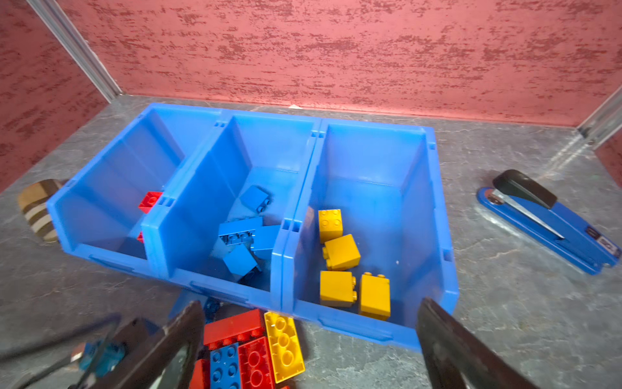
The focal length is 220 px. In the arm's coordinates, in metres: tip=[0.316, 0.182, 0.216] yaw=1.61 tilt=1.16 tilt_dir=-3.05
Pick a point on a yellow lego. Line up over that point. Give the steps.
Yellow lego: pixel (374, 307)
Spot straight below the gripper: (326, 358)
Offset right in the picture ≈ 0.058 m
Offset up in the picture ≈ 0.042 m
Picture right, in the arm's axes = (cos(yaw), sin(yaw)) = (cos(1.61), sin(1.61)) = (-0.039, 0.999)
Picture up, in the arm's axes = (-sin(yaw), cos(yaw)) = (-0.999, -0.039)
Move = offset right * picture right + offset up * picture up = 0.058 * (-0.039, 0.999) + 0.042 * (-0.999, -0.039) = (-0.044, 0.056) m
New position = tip + move = (0.316, 0.182) + (-0.044, 0.056) = (0.272, 0.238) m
Length of the move = sqrt((-0.044)^2 + 0.056^2) = 0.071 m
Lined up before moving (within 0.02 m)? 0.071 >= 0.02, so no
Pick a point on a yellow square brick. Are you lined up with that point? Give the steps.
Yellow square brick: pixel (329, 216)
Spot straight below the gripper: (326, 358)
Offset right in the picture ≈ 0.013 m
Offset up in the picture ≈ 0.148 m
Picture right, in the arm's axes = (cos(yaw), sin(yaw)) = (cos(1.61), sin(1.61)) = (-0.039, 0.999)
Picture up, in the arm's axes = (-sin(yaw), cos(yaw)) = (-0.999, -0.039)
Move = offset right * picture right + offset up * picture up = 0.013 * (-0.039, 0.999) + 0.148 * (-0.999, -0.039) = (-0.148, 0.007) m
New position = tip + move = (0.316, 0.182) + (-0.148, 0.007) = (0.168, 0.189) m
Length of the move = sqrt((-0.148)^2 + 0.007^2) = 0.148 m
Lined up (within 0.02 m)? 0.148 >= 0.02, so no
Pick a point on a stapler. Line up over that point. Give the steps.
Stapler: pixel (519, 199)
Spot straight below the gripper: (326, 358)
Offset right in the picture ≈ 0.279 m
Offset up in the picture ≈ 0.168 m
Picture right, in the arm's axes = (cos(yaw), sin(yaw)) = (cos(1.61), sin(1.61)) = (-0.039, 0.999)
Picture up, in the arm's axes = (-sin(yaw), cos(yaw)) = (-0.999, -0.039)
Move = offset right * picture right + offset up * picture up = 0.279 * (-0.039, 0.999) + 0.168 * (-0.999, -0.039) = (-0.179, 0.272) m
New position = tip + move = (0.316, 0.182) + (-0.179, 0.272) = (0.137, 0.454) m
Length of the move = sqrt((-0.179)^2 + 0.272^2) = 0.326 m
Lined up before moving (within 0.02 m)? 0.326 >= 0.02, so no
